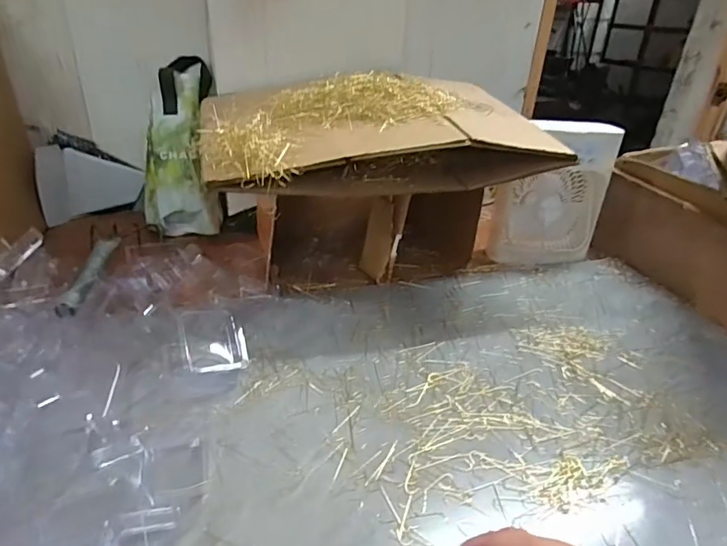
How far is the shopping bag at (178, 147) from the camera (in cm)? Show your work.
Endpoints: (189, 60), (195, 234)
True size ≈ 31.3 cm
Size in pixels = sqrt((195 - 189)^2 + (234 - 60)^2) = 174 px
Focal length ≈ 490 px
Depth = focal length * true size / size in pixels = 490 * 31.3 / 174 = 88.1 cm
